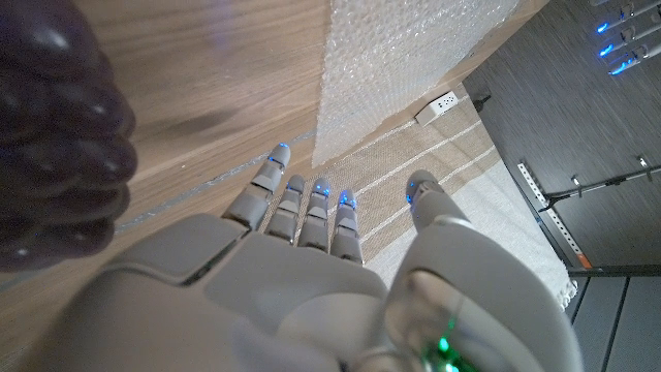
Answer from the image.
[request] Now determine: the surface at [365, 103] or the surface at [91, 132], which is farther from the camera?
[reply] the surface at [365, 103]
[request] Which object, the bubble wrap located at [403, 62] or the surface at [69, 129], has more distance to the camera?
[reply] the bubble wrap located at [403, 62]
[request] Estimate the camera's range to the surface at [572, 269]. Report lengths in cm.
[reply] 173.8 centimetres
[request] From the camera's point of view, which is nearer: the surface at [559, 93] or the surface at [438, 50]?
[reply] the surface at [438, 50]
[request] Could you estimate how far the surface at [155, 159] is from the camera? Report lengths in cm.
[reply] 18.7 centimetres
[request] Please give distance of the bubble wrap located at [403, 62] from the surface at [572, 269]. Report lengths in cm.
[reply] 232.9 centimetres
